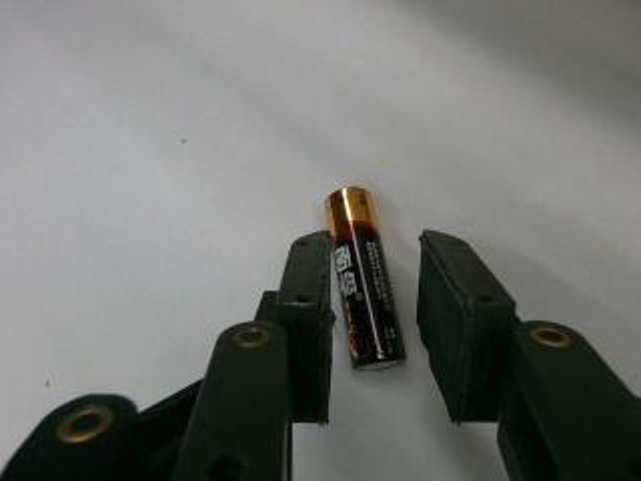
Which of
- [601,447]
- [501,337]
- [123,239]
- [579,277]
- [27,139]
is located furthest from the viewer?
[27,139]

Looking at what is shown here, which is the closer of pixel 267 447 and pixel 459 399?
pixel 267 447

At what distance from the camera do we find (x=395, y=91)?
150 millimetres

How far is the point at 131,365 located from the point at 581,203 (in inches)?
5.43

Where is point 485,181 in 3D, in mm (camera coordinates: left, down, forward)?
(-51, -18, 131)

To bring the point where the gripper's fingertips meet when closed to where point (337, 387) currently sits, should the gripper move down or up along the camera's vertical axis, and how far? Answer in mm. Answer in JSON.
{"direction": "down", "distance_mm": 32}

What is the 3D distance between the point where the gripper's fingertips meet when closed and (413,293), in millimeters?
17

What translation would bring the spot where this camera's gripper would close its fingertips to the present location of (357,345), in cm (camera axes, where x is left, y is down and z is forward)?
(0.4, 2.0, -0.4)

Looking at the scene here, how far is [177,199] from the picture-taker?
0.474 feet

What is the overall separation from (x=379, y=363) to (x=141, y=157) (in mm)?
108

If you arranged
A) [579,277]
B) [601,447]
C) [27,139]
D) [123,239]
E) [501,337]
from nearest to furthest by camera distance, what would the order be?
[601,447] < [501,337] < [579,277] < [123,239] < [27,139]

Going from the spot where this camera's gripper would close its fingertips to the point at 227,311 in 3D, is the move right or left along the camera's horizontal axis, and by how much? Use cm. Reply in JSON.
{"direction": "left", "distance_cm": 4.0}

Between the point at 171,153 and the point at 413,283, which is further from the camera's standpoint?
the point at 171,153

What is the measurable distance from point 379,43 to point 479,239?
0.085 metres

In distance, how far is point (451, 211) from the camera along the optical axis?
0.423 ft

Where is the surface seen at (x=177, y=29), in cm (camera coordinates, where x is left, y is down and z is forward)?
(5.8, -8.6, 17.8)

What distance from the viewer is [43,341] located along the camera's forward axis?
13.1cm

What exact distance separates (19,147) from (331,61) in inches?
4.70

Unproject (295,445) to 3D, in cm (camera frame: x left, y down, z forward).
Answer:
(0.6, 5.2, 11.0)

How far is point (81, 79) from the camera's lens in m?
0.174

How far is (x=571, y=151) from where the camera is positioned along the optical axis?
13.1cm

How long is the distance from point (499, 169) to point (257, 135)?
3.17 inches

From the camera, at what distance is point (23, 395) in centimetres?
12.5

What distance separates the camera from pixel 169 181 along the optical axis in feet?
0.485

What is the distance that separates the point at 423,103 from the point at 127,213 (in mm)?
105

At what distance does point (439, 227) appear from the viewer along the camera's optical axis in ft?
0.419

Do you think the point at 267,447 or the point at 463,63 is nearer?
the point at 267,447
